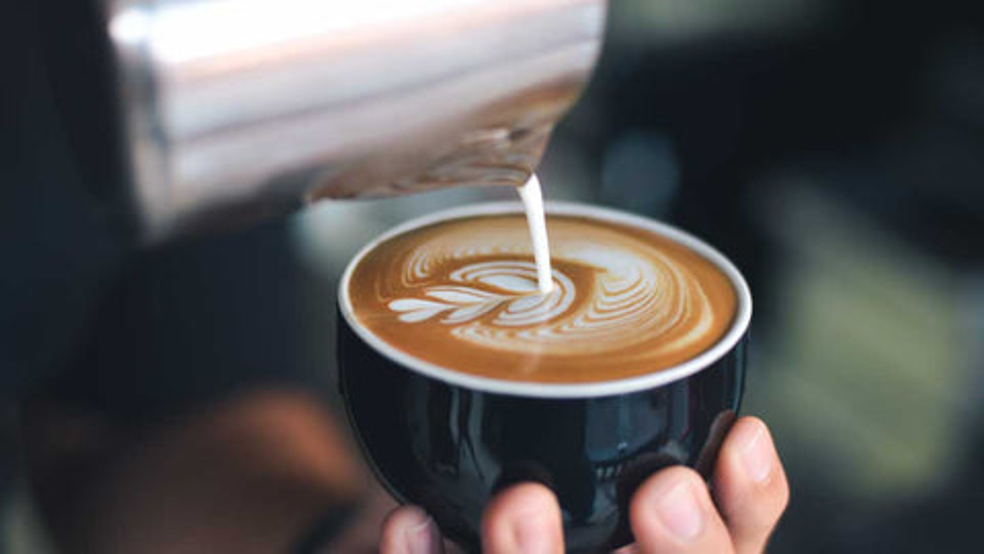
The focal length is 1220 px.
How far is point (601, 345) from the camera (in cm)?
28.2
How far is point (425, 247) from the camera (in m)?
0.334
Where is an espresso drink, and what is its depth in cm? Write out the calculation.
Position in the image: (527, 325)
Edge pixels: (347, 292), (732, 308)
Size in pixels = √((732 - 347)² + (308 - 292)²) = 385 px
Physical size ≈ 9.6 cm
Distance from the camera = focal length · physical size / size in pixels = 1220 · 9.6 / 385 = 30.4 cm
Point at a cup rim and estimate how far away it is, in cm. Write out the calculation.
Position in the image: (540, 386)
Edge pixels: (339, 300), (749, 312)
Size in pixels = √((749 - 339)² + (312 - 300)²) = 410 px
Physical size ≈ 9.2 cm
Distance from the camera = focal length · physical size / size in pixels = 1220 · 9.2 / 410 = 27.4 cm
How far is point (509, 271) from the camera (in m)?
0.322
